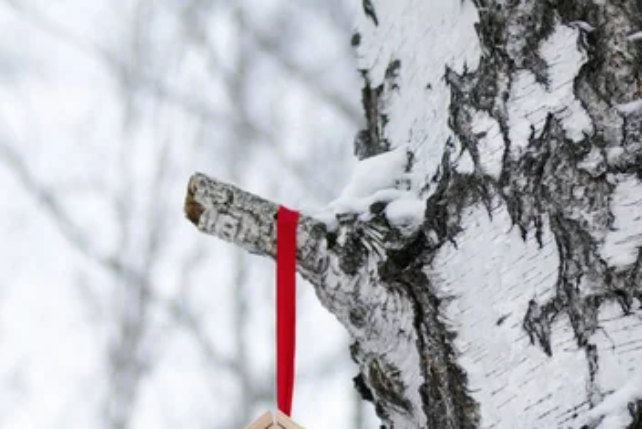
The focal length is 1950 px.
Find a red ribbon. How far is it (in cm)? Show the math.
Pixel: (285, 307)
Opposite edges: (285, 413), (287, 209)
Size in the image = √((287 - 285)² + (413 - 209)²) = 204 px
True size ≈ 13.1 cm
Distance = focal length × true size / size in the image = 1950 × 13.1 / 204 = 125.2 cm
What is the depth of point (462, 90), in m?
1.198
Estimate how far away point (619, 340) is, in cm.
108.8
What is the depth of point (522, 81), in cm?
116.9
